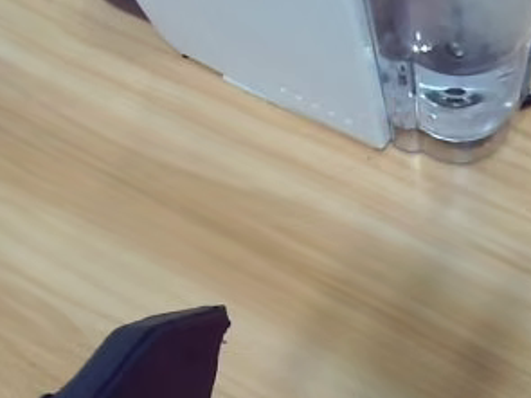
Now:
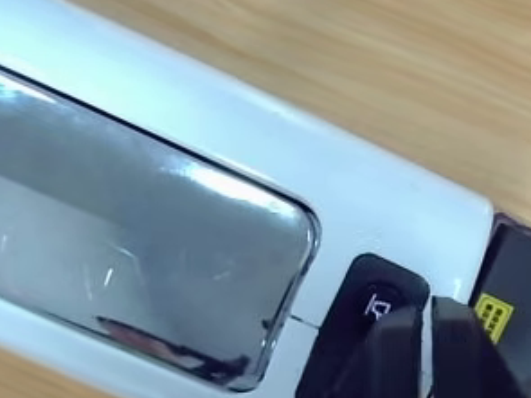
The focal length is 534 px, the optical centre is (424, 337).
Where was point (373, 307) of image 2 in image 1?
out of view
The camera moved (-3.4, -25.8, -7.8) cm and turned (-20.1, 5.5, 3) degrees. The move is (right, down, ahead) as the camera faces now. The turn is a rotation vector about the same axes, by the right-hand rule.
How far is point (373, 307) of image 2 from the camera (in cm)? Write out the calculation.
Match in image 1: out of view, so can't triangulate
Depth ≈ 12.9 cm
